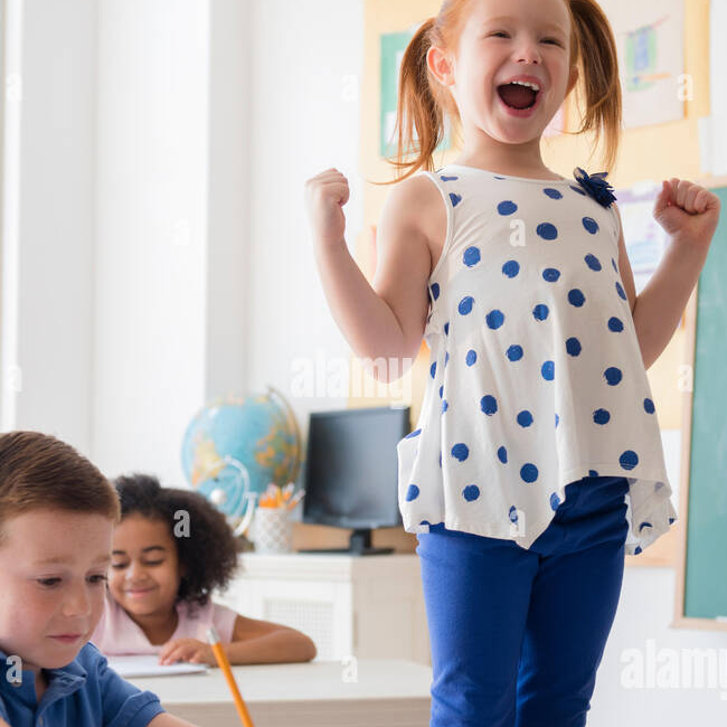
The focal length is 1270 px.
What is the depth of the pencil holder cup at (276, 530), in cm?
400.8
